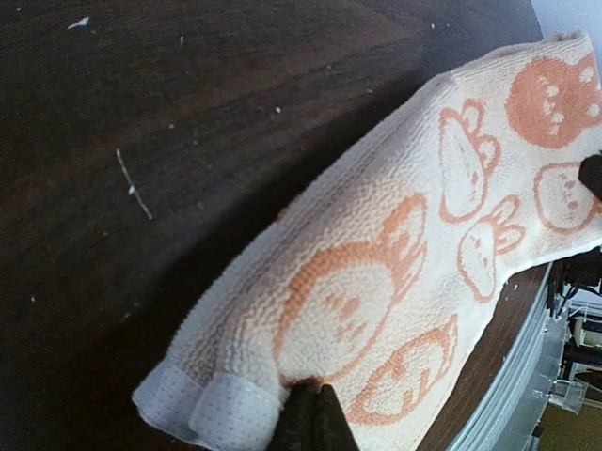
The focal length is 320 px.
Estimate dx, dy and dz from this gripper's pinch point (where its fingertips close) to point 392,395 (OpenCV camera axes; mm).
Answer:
(31, 8, 14)

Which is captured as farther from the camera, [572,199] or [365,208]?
[572,199]

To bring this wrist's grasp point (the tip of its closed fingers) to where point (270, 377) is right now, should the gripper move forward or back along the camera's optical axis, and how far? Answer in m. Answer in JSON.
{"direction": "back", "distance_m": 0.027}

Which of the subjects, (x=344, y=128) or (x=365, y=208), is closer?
(x=365, y=208)

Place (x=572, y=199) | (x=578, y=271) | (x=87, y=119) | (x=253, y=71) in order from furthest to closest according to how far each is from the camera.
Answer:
(x=578, y=271) → (x=572, y=199) → (x=253, y=71) → (x=87, y=119)

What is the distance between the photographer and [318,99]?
0.09 meters

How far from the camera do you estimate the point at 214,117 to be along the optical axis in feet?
0.25

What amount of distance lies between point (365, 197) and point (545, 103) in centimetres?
11.5

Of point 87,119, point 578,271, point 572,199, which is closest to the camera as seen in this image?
point 87,119

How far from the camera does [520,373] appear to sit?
0.941 ft

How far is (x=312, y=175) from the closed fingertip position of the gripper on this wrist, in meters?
0.07

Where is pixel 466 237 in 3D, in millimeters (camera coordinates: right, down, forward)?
(72, 1, 133)

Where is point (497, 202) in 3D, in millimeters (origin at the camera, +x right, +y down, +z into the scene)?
(97, -17, 143)

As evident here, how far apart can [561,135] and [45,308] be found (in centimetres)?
20.8

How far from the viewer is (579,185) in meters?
0.13

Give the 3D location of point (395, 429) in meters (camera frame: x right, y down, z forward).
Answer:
(0.036, 0.080, 0.110)

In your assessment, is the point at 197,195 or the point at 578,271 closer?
the point at 197,195

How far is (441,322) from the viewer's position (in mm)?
123

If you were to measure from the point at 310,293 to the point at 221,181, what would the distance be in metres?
0.04

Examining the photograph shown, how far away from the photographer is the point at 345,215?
0.08 m

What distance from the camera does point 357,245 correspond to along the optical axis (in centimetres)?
7.9

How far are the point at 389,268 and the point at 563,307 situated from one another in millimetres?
535

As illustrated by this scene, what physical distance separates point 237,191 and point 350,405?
0.08m

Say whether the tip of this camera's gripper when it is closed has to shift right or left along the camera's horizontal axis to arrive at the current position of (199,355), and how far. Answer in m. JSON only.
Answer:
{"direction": "left", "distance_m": 0.024}

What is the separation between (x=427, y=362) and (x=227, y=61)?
13.0 cm

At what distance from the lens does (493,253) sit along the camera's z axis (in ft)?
0.50

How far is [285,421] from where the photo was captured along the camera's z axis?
68mm
